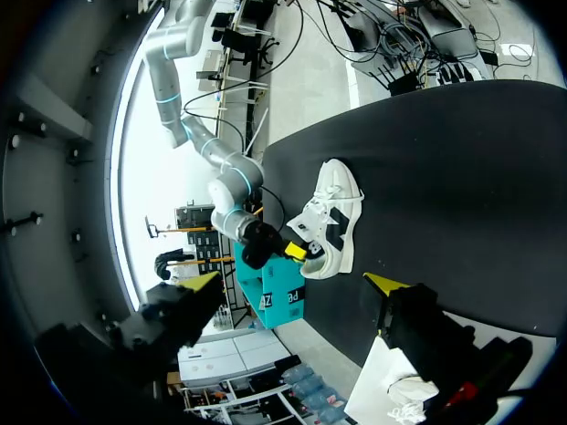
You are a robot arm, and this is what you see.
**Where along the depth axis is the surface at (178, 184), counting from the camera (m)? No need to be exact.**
2.83 m

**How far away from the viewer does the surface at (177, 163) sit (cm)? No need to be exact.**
278 cm

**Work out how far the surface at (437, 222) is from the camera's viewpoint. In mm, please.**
250 mm

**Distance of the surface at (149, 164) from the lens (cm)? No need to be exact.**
255 cm

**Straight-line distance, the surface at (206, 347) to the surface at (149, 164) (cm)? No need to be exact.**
326 cm

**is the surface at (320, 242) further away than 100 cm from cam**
No

